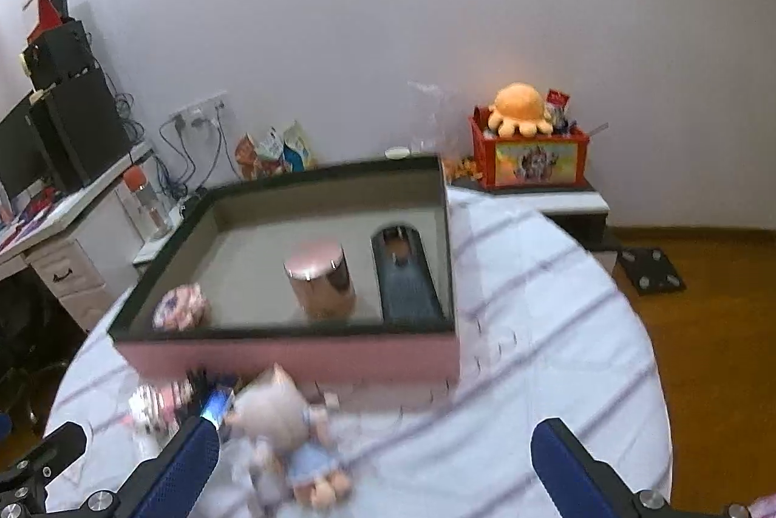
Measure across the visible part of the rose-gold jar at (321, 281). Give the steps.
Real span ≈ 4.2 cm
Edge pixels: (293, 289), (348, 274)
Span in pixels = √((348 - 293)² + (289 - 274)²) = 57 px
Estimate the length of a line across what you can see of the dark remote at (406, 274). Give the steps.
Real span ≈ 4.3 cm
Edge pixels: (377, 279), (429, 271)
Span in pixels = √((429 - 377)² + (279 - 271)²) = 53 px
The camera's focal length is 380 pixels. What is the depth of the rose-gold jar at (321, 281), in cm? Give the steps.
Distance from the camera = focal length × real span / span in pixels = 380 × 4.2 / 57 = 28.0 cm
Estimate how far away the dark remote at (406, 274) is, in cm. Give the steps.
Distance from the camera = focal length × real span / span in pixels = 380 × 4.3 / 53 = 30.8 cm
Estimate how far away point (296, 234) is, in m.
0.402
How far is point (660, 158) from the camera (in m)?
1.043
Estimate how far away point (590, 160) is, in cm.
111.0
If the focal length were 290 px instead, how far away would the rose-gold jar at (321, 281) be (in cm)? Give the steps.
Distance from the camera = focal length × real span / span in pixels = 290 × 4.2 / 57 = 21.4 cm
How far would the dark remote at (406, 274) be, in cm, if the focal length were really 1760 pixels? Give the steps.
Distance from the camera = focal length × real span / span in pixels = 1760 × 4.3 / 53 = 142.8 cm
